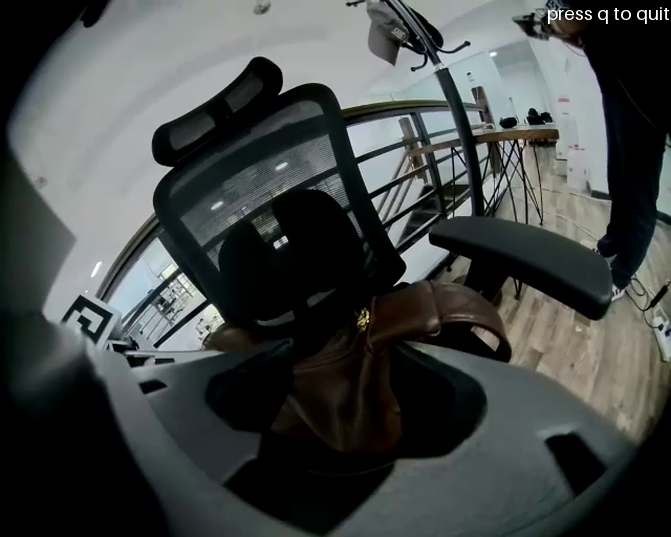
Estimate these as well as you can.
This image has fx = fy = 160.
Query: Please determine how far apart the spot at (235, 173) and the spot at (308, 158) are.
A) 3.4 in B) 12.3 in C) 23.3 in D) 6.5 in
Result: D) 6.5 in
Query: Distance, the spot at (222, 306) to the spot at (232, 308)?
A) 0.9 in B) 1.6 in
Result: A) 0.9 in
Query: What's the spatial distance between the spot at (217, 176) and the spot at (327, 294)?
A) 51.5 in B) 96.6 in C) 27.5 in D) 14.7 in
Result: D) 14.7 in
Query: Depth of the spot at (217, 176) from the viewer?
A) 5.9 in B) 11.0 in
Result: B) 11.0 in
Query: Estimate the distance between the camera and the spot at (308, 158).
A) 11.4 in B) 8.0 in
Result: A) 11.4 in
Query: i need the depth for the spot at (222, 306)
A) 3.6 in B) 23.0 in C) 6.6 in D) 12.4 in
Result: D) 12.4 in
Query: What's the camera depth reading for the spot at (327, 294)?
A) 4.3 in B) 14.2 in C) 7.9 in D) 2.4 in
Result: B) 14.2 in
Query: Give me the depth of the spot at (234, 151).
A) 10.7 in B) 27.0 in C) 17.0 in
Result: A) 10.7 in
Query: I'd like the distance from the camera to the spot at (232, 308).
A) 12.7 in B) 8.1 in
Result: A) 12.7 in
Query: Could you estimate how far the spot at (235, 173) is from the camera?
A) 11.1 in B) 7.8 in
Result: A) 11.1 in
